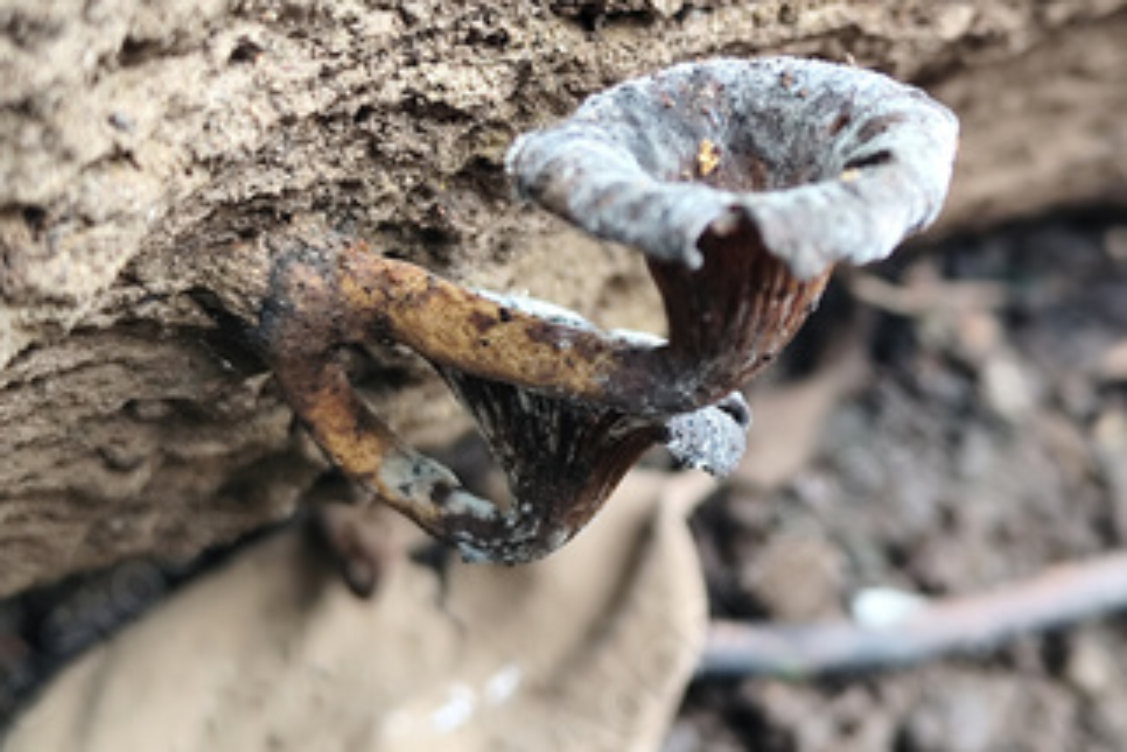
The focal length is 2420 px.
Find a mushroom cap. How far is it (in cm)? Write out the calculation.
Location: (747, 162)
Edge pixels: (509, 166), (953, 159)
Apparent size = √((953 - 509)² + (166 - 159)²) = 444 px
Actual size ≈ 2.9 cm
Distance from the camera = focal length · actual size / apparent size = 2420 · 2.9 / 444 = 15.8 cm
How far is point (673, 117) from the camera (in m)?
0.167
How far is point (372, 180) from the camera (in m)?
0.185
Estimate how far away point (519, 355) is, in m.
0.170
